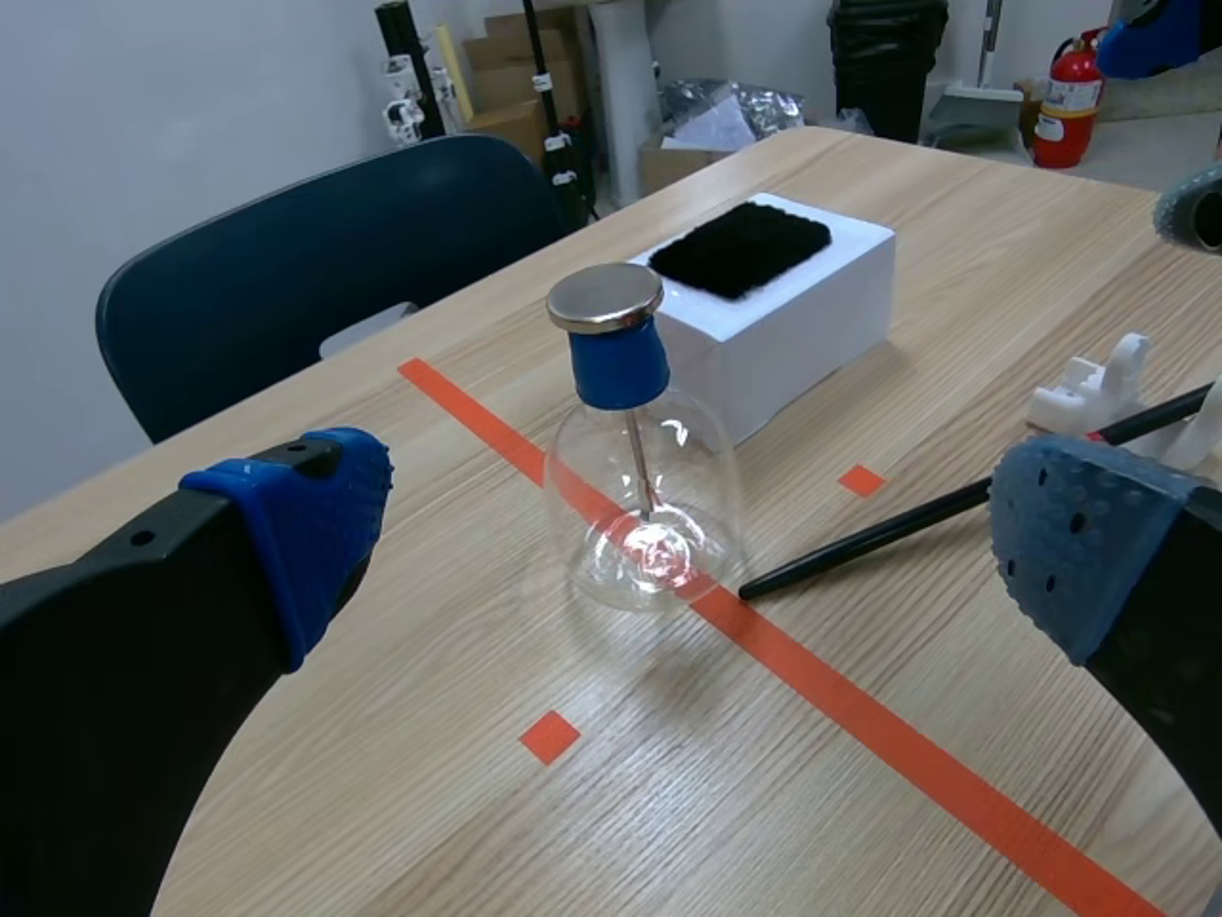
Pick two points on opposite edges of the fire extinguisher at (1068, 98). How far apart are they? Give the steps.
Physical size ≈ 16.5 cm
Endpoints: (1044, 92), (1098, 106)
Apparent size = √((1098 − 1044)² + (106 − 92)²) = 56 px
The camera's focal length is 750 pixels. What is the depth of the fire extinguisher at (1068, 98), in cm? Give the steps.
Depth = focal length × physical size / apparent size = 750 × 16.5 / 56 = 221.0 cm
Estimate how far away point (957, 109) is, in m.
2.378
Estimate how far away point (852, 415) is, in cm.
45.7
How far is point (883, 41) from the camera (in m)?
2.031
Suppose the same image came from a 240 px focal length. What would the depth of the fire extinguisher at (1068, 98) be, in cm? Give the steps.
Depth = focal length × physical size / apparent size = 240 × 16.5 / 56 = 70.7 cm
